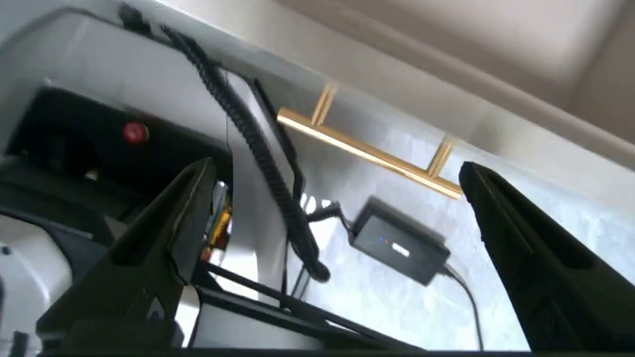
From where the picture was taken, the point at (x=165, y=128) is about 431 mm away.
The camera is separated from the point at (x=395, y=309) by 795 mm.
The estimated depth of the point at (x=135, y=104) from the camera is 422 mm.
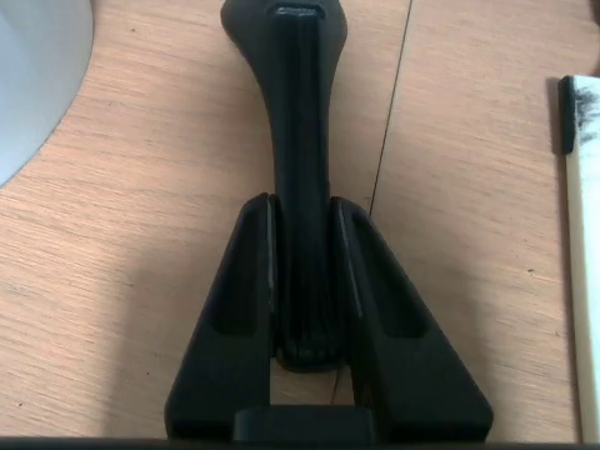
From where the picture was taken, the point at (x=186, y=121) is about 135 mm away.
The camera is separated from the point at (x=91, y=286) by 111 mm.
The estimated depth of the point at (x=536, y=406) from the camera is 111 mm.
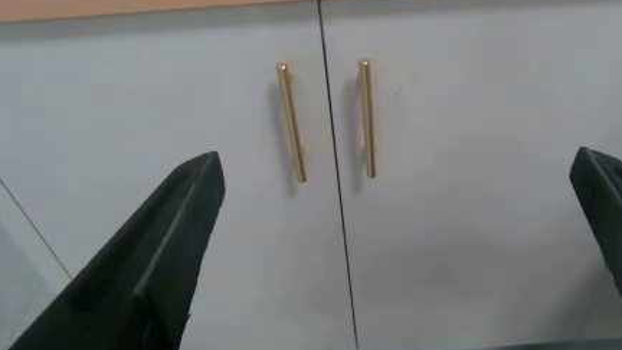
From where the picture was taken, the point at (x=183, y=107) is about 556 mm away.
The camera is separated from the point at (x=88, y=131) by 588 mm.
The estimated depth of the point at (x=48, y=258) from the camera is 743 mm.
